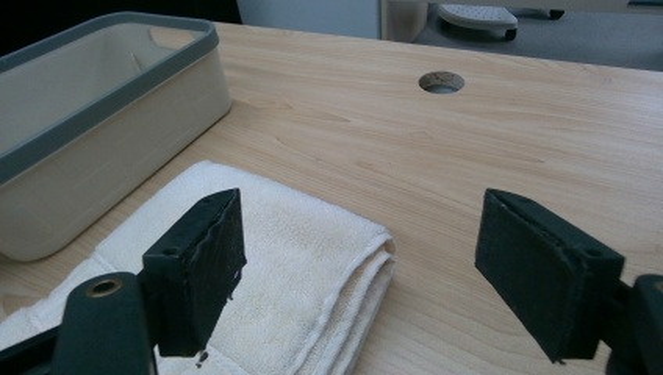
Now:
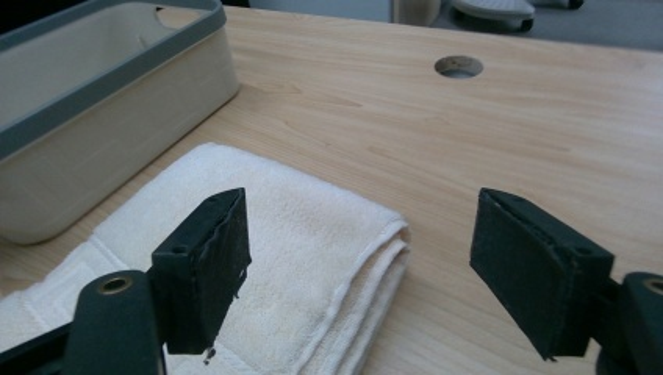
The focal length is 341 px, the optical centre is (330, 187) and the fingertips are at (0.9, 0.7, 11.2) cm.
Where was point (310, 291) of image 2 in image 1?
[302, 300]
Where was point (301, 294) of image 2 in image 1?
[293, 304]
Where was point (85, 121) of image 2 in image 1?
[84, 142]
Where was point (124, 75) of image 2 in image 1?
[122, 99]
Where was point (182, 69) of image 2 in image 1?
[177, 90]
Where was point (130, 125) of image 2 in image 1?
[128, 145]
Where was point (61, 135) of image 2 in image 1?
[62, 156]
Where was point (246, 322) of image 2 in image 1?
[243, 332]
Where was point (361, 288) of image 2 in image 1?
[350, 297]
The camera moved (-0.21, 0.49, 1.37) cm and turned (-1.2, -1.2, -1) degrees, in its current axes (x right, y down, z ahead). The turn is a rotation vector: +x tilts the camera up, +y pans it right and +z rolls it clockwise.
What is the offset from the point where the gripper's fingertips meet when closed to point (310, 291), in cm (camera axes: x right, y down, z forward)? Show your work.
Same point in image 1: (302, 300)
Lens distortion: small
Without the rotation = (302, 300) rotated by (1.2, 1.2, 1) degrees = (307, 292)
Parallax in x = 307 - 310 = -3 px, too small to triangulate
Depth ≈ 15.6 cm
Right of the camera = (x - centre x) × depth / focal length = (310 - 330) × 15.6 / 341 = -0.9 cm
Down from the camera = (y - centre y) × depth / focal length = (291 - 187) × 15.6 / 341 = 4.8 cm
Offset = (right, down, depth) - fingertips = (-0.9, 4.8, 15.6) - (0.9, 0.7, 11.2) = (-1.8, 4.1, 4.4) cm
Between the fingers? no
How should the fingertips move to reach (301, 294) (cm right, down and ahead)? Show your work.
Same point in image 1: (293, 304)
Lens distortion: small
Without the rotation = (293, 304) rotated by (1.2, 1.2, 1) degrees = (298, 295)
Parallax in x = 298 - 301 = -3 px, too small to triangulate
Depth ≈ 15.6 cm
Right of the camera = (x - centre x) × depth / focal length = (301 - 330) × 15.6 / 341 = -1.3 cm
Down from the camera = (y - centre y) × depth / focal length = (294 - 187) × 15.6 / 341 = 4.9 cm
Offset = (right, down, depth) - fingertips = (-1.3, 4.9, 15.6) - (0.9, 0.7, 11.2) = (-2.2, 4.2, 4.4) cm
Between the fingers? no
